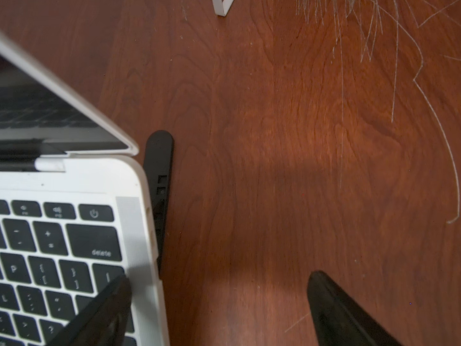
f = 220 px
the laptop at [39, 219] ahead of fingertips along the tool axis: 25 millimetres
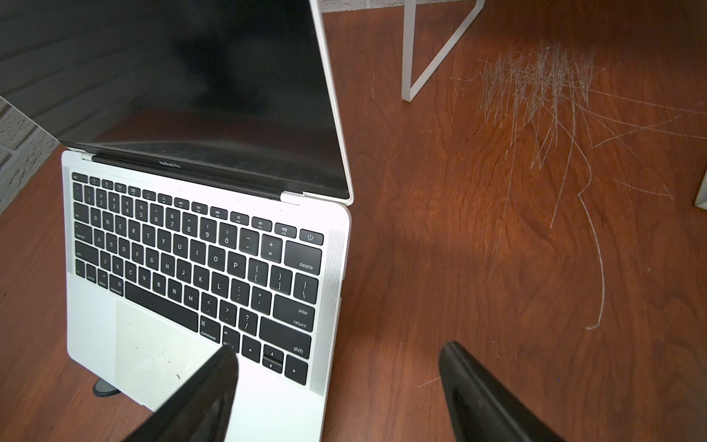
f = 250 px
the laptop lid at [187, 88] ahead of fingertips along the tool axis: 87 millimetres
